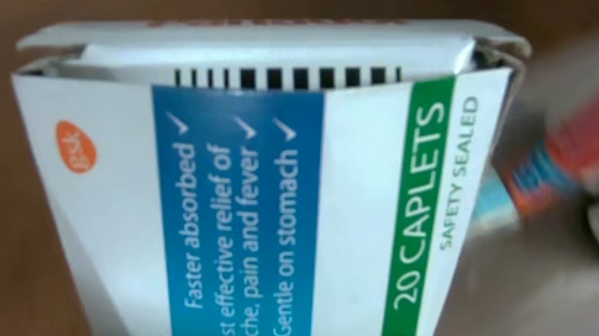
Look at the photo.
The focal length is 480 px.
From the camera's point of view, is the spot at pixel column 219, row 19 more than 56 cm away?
No.

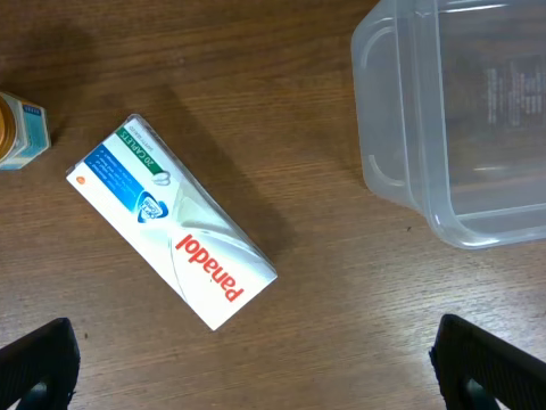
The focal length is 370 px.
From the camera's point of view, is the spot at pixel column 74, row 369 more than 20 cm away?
No.

